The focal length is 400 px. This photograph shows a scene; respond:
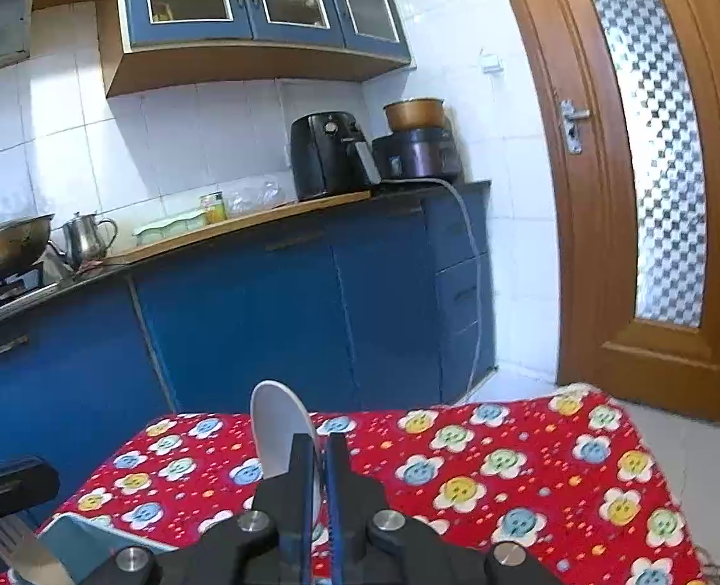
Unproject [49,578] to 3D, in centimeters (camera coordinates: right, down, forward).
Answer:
(-14.3, 13.0, 10.2)

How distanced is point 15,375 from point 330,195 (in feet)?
3.09

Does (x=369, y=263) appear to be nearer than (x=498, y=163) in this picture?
Yes

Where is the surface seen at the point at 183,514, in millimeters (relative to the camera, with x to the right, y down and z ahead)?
(-153, 194, 280)

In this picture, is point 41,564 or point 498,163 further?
point 498,163

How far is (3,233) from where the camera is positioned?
53.6 cm

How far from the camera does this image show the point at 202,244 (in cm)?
70.5

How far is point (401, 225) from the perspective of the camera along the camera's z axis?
1100 millimetres

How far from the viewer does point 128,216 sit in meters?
1.02

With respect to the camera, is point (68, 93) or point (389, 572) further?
point (68, 93)

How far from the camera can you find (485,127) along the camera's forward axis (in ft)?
4.35

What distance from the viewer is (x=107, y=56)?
81.4 centimetres

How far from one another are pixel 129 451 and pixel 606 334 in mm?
1411

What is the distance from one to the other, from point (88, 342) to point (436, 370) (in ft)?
3.44

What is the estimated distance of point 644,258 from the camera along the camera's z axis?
3.416ft

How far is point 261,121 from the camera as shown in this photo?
1.31 meters

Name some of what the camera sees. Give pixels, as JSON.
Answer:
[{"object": "white plastic fork", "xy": [24, 554]}, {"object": "white plastic spoon", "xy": [280, 432]}]

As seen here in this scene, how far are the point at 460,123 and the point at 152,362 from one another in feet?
4.36
